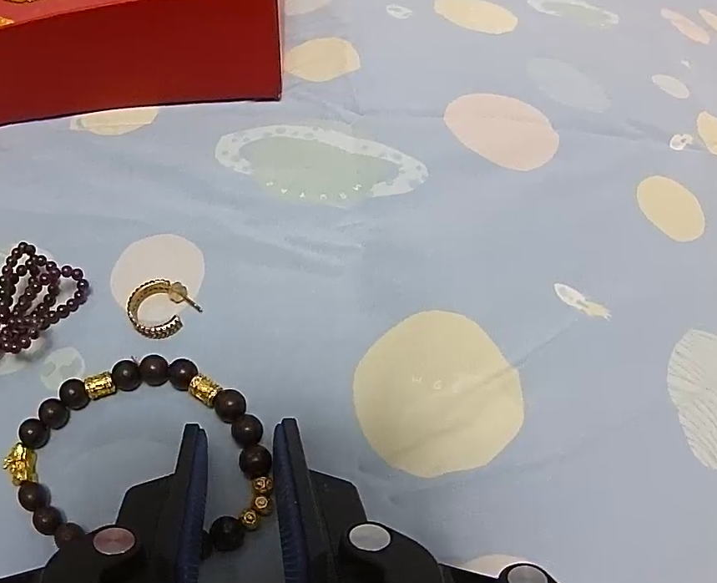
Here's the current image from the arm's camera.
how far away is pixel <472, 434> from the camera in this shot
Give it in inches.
5.1 in
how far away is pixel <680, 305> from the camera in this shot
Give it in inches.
6.3 in
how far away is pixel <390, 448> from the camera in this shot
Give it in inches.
4.9 in
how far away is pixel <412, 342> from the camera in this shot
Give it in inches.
5.6 in
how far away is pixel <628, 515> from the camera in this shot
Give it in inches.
4.7 in
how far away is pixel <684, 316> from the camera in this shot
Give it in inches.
6.2 in
